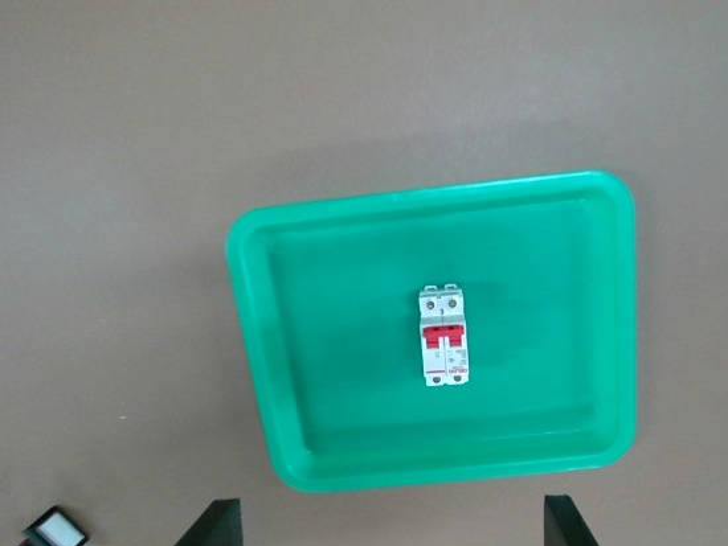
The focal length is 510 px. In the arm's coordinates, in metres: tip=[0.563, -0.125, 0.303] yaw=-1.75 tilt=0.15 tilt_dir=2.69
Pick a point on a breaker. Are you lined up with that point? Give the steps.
Breaker: at (442, 304)
Where the gripper would land: (422, 311)
Offset right in the picture ≈ 0.016 m
Offset up in the picture ≈ 0.005 m
Picture right, in the arm's axes = (cos(yaw), sin(yaw)) = (cos(-1.75), sin(-1.75)) = (-0.178, -0.984)
Picture up, in the arm's axes = (-sin(yaw), cos(yaw)) = (0.984, -0.178)
Move = offset right · picture right + offset up · picture up = 0.016 · (-0.178, -0.984) + 0.005 · (0.984, -0.178) = (0.002, -0.017) m
Goal = tip + move = (0.563, -0.125) + (0.002, -0.017) = (0.565, -0.142) m
Length of the move = √(0.002² + (-0.017)²) = 0.017 m
Lined up (within 0.02 m)? 0.017 < 0.02, so yes
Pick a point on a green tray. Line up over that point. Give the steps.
Green tray: at (331, 274)
Where the gripper would land: (422, 311)
Offset right in the picture ≈ -0.082 m
Offset up in the picture ≈ 0.024 m
Picture right, in the arm's axes = (cos(yaw), sin(yaw)) = (cos(-1.75), sin(-1.75)) = (-0.178, -0.984)
Picture up, in the arm's axes = (-sin(yaw), cos(yaw)) = (0.984, -0.178)
Move = offset right · picture right + offset up · picture up = -0.082 · (-0.178, -0.984) + 0.024 · (0.984, -0.178) = (0.038, 0.076) m
Goal = tip + move = (0.563, -0.125) + (0.038, 0.076) = (0.601, -0.049) m
Length of the move = √(0.038² + 0.076²) = 0.085 m
Lined up already (within 0.02 m)? 0.085 ≥ 0.02, so no
